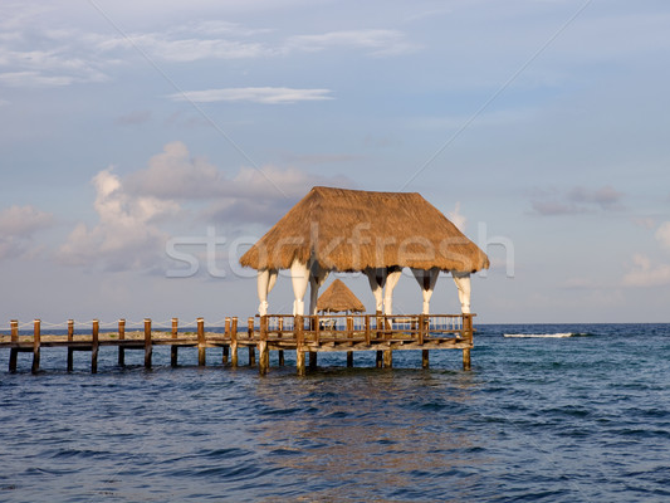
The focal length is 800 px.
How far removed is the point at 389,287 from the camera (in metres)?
33.3

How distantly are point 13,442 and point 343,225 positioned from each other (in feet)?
54.0

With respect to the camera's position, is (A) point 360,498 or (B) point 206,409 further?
(B) point 206,409

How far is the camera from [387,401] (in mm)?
24632

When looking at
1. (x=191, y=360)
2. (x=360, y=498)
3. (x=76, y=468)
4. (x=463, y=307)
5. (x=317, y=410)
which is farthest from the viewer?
(x=191, y=360)

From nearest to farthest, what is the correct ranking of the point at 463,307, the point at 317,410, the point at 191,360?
the point at 317,410, the point at 463,307, the point at 191,360

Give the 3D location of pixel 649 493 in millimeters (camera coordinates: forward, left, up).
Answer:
(14164, -5603, -4315)

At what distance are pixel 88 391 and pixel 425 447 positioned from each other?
54.5ft

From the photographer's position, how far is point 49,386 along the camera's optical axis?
105 feet

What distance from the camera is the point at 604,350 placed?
67562 millimetres

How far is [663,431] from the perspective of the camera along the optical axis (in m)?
20.5

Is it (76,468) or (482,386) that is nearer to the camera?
(76,468)

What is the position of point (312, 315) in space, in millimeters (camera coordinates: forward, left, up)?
(31818, 904, -2537)

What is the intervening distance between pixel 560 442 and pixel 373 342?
12220 mm

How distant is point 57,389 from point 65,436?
12.1 metres

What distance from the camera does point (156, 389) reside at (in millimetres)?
30413

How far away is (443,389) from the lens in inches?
1100

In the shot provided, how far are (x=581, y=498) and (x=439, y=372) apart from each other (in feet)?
67.2

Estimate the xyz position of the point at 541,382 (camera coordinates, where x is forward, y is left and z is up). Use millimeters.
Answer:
(33889, -8788, -5600)

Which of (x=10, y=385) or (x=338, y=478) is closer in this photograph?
(x=338, y=478)

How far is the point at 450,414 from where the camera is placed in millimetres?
22513

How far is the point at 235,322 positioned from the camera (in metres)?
37.2

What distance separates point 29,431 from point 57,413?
3415 mm
